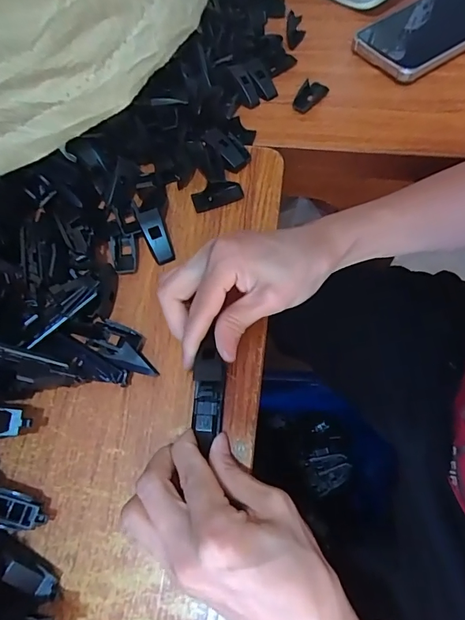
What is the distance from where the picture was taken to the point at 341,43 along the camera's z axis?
16.95 inches

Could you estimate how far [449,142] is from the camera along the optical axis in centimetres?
36.5

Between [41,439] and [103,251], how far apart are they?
0.477 feet

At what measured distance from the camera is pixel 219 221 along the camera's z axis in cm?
33.7

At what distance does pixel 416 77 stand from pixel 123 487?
1.431 feet

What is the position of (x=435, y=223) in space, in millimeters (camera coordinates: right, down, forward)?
(145, -62, 295)

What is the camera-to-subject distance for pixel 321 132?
1.244 ft

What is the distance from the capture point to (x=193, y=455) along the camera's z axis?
22.9 centimetres

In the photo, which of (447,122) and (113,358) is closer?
(113,358)

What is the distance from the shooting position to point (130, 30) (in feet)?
0.97

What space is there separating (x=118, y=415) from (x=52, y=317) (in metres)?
0.08

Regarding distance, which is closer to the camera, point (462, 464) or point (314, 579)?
point (314, 579)

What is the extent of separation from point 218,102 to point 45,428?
12.35 inches

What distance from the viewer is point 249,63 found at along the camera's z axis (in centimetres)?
40.3

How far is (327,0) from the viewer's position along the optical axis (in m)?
0.46

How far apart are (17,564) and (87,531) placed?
0.125 feet

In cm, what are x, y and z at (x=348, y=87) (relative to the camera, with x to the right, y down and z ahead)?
(11.4, -21.9, 40.6)

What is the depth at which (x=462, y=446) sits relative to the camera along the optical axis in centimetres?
30.0

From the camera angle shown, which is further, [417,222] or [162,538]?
[417,222]

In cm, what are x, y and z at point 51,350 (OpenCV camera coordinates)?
(-12.4, 2.8, 28.1)

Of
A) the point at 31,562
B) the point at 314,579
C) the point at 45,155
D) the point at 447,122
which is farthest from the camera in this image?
the point at 447,122

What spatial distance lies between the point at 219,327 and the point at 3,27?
0.733 ft

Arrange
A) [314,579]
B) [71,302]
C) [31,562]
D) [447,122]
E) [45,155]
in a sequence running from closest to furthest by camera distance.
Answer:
[314,579]
[31,562]
[71,302]
[45,155]
[447,122]
